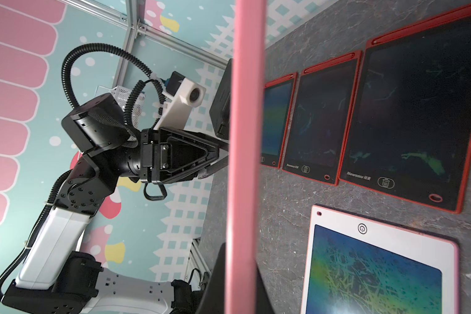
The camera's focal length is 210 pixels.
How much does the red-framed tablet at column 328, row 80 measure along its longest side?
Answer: Approximately 0.225m.
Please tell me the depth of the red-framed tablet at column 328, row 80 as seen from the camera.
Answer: Approximately 0.408m.
